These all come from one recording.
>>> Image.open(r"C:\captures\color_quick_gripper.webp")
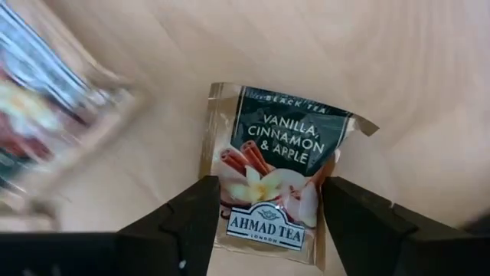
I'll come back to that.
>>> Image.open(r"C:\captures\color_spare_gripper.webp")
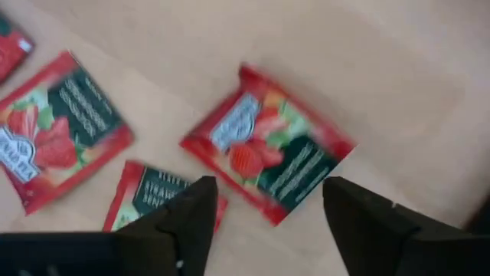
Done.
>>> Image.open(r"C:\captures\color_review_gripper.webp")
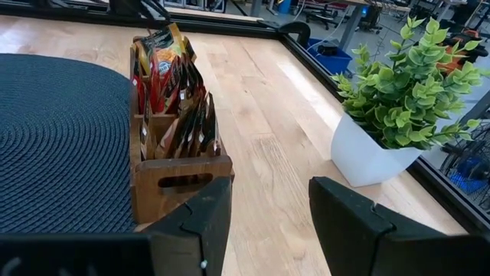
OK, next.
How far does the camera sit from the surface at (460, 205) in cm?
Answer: 26.8 cm.
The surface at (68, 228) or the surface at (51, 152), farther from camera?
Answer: The surface at (51, 152).
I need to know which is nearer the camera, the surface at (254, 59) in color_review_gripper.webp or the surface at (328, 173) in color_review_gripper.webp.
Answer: The surface at (328, 173) in color_review_gripper.webp.
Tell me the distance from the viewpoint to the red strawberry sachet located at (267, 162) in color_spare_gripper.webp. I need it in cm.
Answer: 15.8 cm.
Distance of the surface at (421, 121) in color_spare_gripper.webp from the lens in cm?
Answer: 16.1 cm.
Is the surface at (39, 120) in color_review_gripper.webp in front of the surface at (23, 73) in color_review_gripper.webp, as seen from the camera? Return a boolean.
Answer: True
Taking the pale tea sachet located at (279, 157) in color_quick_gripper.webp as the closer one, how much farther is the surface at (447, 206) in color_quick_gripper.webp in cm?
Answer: 2.3 cm.
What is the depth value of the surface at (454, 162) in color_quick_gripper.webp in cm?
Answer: 10.7 cm.
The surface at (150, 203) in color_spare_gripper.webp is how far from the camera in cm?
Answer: 16.4 cm.
